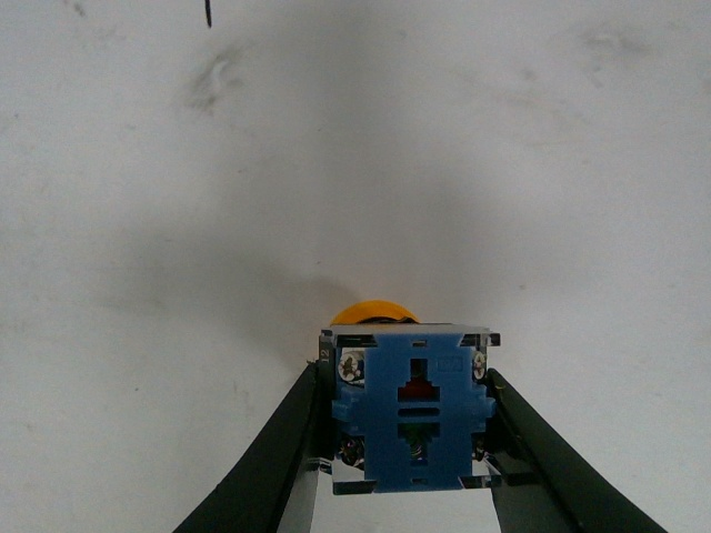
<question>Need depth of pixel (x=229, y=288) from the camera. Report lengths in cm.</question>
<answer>17.5</answer>
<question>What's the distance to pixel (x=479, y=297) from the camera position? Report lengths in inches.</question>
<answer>7.2</answer>
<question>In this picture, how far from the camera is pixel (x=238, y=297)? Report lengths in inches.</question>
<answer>6.9</answer>
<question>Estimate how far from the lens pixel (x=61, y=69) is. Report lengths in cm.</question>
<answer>18.0</answer>
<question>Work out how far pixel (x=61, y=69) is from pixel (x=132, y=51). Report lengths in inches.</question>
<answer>1.1</answer>
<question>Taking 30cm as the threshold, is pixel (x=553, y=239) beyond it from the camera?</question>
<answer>No.</answer>
